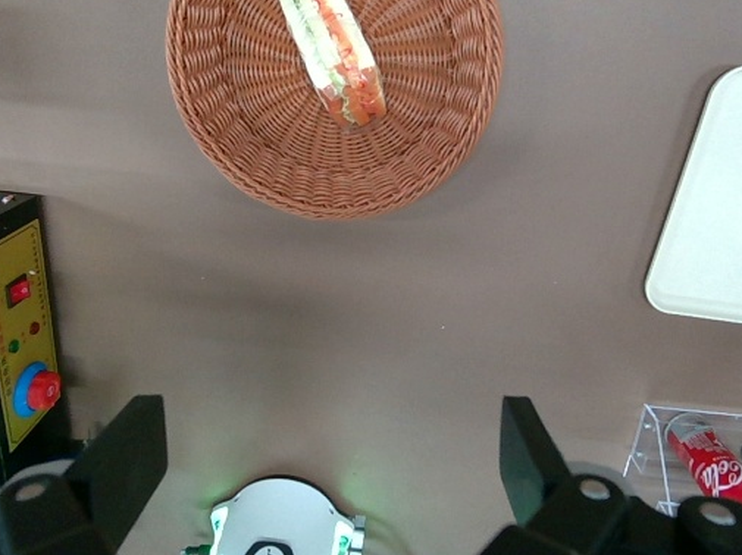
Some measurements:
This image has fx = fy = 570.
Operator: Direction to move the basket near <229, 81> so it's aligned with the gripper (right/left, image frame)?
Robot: right
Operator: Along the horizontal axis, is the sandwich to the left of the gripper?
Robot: yes
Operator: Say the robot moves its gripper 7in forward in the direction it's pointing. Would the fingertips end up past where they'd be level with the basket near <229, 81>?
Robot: no
